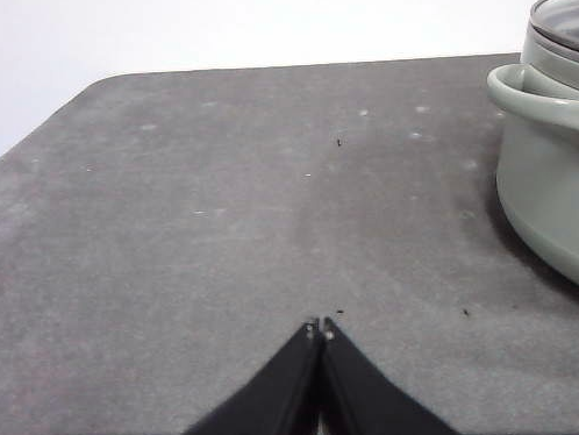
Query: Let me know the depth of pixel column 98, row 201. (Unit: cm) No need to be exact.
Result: 46
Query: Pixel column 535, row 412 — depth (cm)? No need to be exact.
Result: 24
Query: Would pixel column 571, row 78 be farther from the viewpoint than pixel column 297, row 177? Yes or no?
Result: No.
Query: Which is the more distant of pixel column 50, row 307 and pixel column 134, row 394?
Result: pixel column 50, row 307
